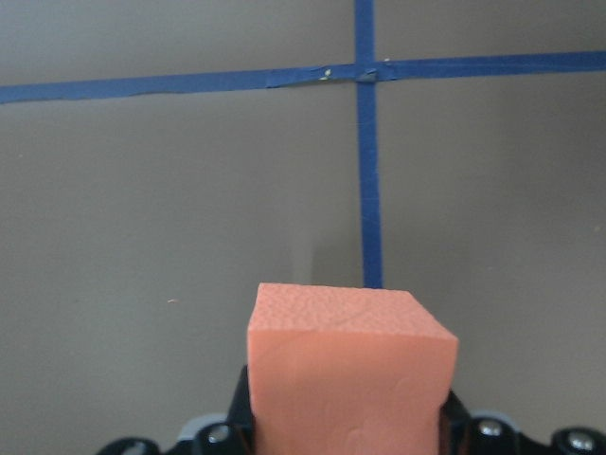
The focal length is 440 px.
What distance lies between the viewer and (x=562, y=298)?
22.1 cm

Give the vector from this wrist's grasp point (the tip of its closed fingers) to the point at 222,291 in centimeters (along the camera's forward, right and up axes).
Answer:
(6.9, -5.4, 2.5)

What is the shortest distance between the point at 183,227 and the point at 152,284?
3.4 cm

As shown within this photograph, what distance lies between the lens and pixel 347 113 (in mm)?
225

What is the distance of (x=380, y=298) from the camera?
15.3 cm

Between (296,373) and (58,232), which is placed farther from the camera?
(58,232)

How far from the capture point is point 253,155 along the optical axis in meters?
0.23

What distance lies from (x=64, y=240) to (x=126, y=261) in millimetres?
35

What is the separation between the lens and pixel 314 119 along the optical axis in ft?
0.74

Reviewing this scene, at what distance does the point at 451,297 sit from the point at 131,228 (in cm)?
17.0

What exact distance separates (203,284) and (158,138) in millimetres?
80

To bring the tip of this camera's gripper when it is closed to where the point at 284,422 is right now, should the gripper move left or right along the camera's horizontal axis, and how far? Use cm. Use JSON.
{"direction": "left", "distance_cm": 1.8}

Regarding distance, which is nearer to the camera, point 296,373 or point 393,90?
point 296,373

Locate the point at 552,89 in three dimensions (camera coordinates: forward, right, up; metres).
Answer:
(0.219, 0.124, 0.070)

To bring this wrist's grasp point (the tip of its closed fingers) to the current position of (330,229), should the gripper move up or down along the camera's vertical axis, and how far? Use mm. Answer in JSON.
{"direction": "up", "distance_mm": 57}

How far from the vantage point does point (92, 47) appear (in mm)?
231

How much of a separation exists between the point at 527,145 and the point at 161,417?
0.24 meters

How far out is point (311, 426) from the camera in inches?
4.79

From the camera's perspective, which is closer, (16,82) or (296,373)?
(296,373)

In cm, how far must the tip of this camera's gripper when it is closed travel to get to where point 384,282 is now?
7.7

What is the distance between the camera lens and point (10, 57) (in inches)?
9.19

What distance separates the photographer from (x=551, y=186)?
0.22m

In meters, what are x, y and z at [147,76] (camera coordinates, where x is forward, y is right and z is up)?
(0.230, -0.082, 0.080)

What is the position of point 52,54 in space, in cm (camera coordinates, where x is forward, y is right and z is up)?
(23.2, -13.3, 9.3)

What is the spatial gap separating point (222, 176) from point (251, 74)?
5.5cm
